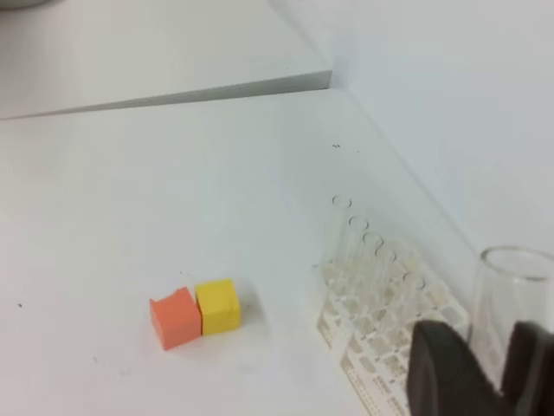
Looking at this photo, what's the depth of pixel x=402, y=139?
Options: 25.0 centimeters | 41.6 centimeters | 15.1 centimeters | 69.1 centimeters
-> 69.1 centimeters
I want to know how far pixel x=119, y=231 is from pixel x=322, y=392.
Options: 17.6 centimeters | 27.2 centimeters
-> 27.2 centimeters
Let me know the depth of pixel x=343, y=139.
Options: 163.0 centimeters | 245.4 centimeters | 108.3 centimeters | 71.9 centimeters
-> 71.9 centimeters
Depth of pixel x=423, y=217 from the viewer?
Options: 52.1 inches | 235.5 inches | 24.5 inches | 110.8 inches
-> 24.5 inches
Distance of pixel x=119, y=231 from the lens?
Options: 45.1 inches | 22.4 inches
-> 22.4 inches
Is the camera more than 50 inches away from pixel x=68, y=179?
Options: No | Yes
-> No
